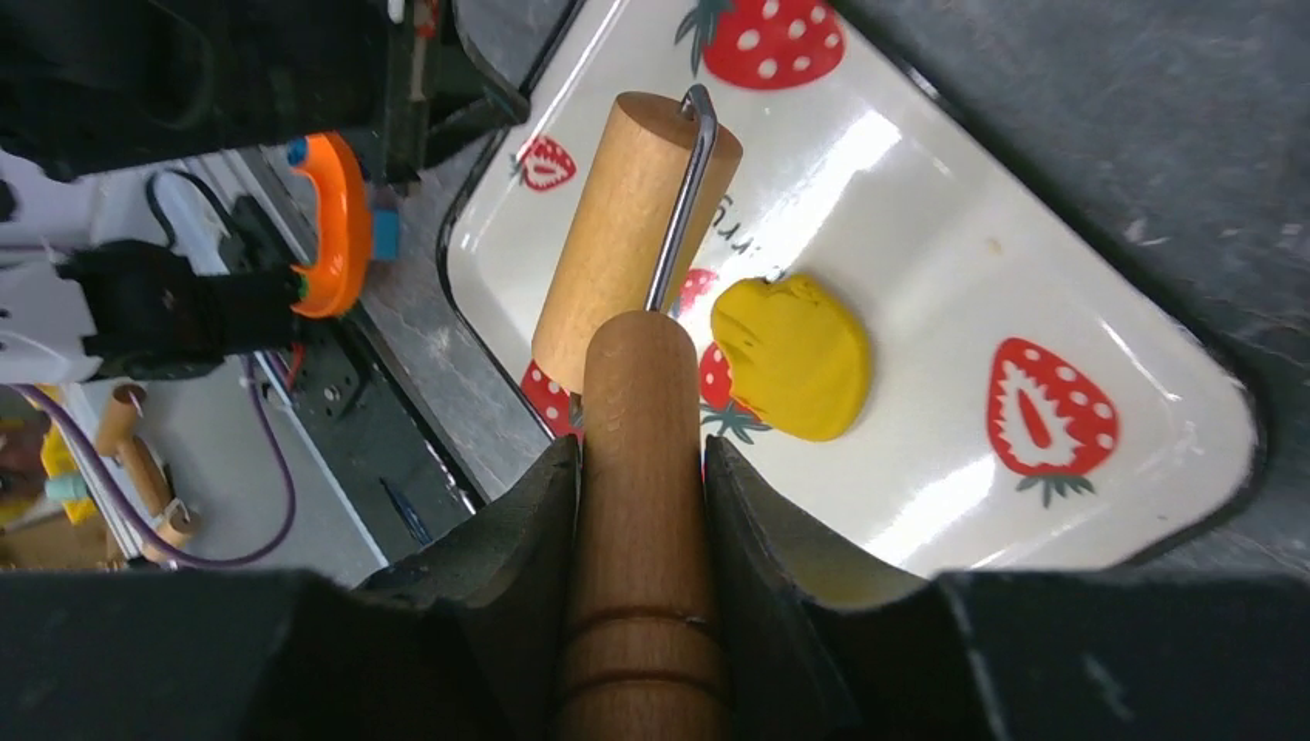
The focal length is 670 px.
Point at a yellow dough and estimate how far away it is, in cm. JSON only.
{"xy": [788, 335], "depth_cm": 31.4}
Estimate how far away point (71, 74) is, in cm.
18.7
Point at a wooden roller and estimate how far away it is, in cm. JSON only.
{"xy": [648, 139], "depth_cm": 18.0}
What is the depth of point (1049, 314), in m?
0.26
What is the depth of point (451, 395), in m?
0.46
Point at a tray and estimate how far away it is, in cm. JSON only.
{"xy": [1052, 439], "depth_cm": 26.8}
